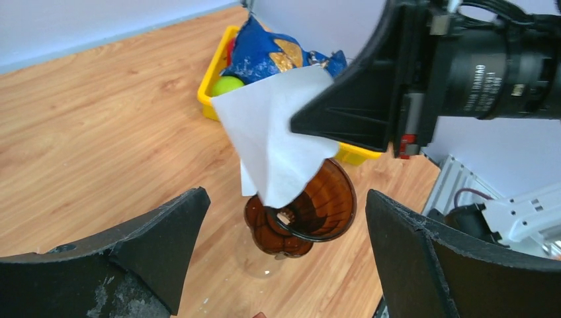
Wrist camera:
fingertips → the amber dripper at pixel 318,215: 0.195 m
